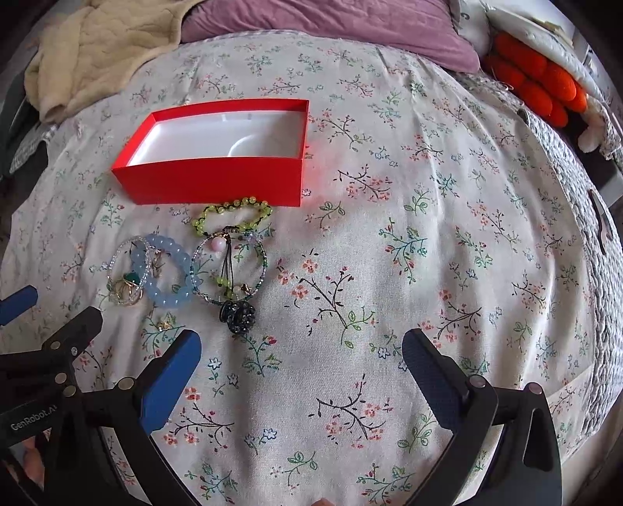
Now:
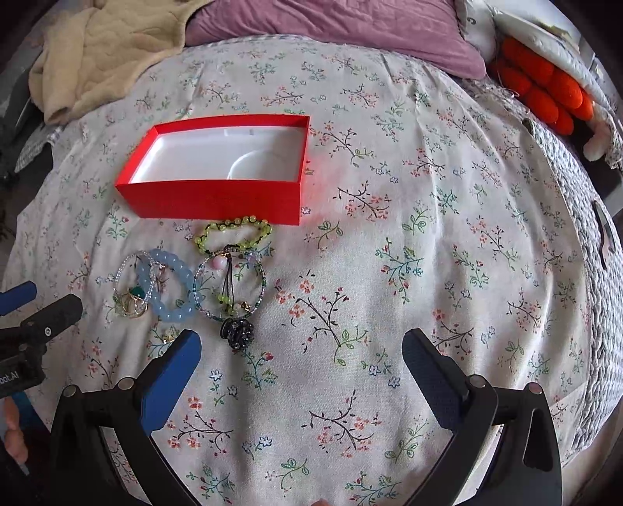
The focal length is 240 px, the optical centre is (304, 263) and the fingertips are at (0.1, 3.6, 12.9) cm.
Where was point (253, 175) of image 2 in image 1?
[253, 154]
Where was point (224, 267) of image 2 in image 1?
[223, 249]
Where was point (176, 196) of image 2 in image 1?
[174, 178]
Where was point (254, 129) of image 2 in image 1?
[252, 114]
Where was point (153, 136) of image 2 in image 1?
[151, 123]
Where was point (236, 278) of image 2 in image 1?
[235, 260]
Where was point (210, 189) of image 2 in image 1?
[208, 169]
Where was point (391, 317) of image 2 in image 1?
[397, 297]
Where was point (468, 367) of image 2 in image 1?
[478, 348]
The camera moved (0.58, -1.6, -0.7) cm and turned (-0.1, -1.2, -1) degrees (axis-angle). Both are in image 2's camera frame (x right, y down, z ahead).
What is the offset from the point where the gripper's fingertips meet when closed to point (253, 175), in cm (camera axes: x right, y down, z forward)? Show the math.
Match in image 1: (253, 154)
Lens distortion: too large to triangulate
Estimated depth ≈ 19.5 cm
Right of the camera ≈ -4.4 cm
Down from the camera ≈ -7.6 cm
From the fingertips = (right, down, depth) - fingertips = (-4.4, -7.6, 19.5) - (0.1, 3.6, 12.9) = (-4.5, -11.2, 6.6) cm
Would the fingertips close on that exact spot? no
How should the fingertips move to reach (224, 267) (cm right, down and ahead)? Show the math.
Match in image 1: (223, 249)
Lens distortion: small
Corrected for the turn = (223, 249) rotated by (0.1, 1.2, 1) degrees = (229, 247)
Shift in y = 247 - 267 = -20 px
Pixels from centre = 247 - 263 = -16 px
Depth = (focal length * move down - pixels from centre * move ahead) / shift = (240 * (-1.6) - (-16) * (-0.7)) / (-20) = (-384 - 11.2) / (-20) = -395.2 / (-20) = 19.8 cm
Right of the camera ≈ -6.8 cm
Down from the camera ≈ 0.3 cm
From the fingertips = (right, down, depth) - fingertips = (-6.8, 0.3, 19.8) - (0.1, 3.6, 12.9) = (-6.9, -3.3, 6.9) cm
Would the fingertips close on that exact spot? no
